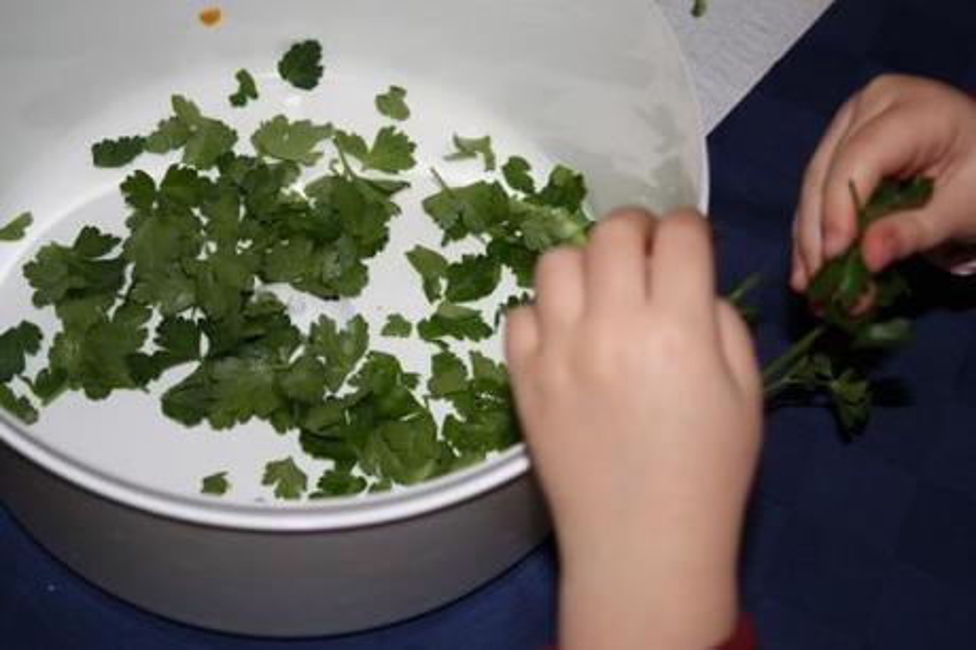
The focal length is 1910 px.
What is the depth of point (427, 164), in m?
0.771
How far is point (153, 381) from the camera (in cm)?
69.2
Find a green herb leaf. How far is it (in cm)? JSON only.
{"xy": [75, 268], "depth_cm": 70.9}
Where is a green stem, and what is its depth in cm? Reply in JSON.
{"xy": [792, 353], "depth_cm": 58.8}
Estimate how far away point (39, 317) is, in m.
0.712
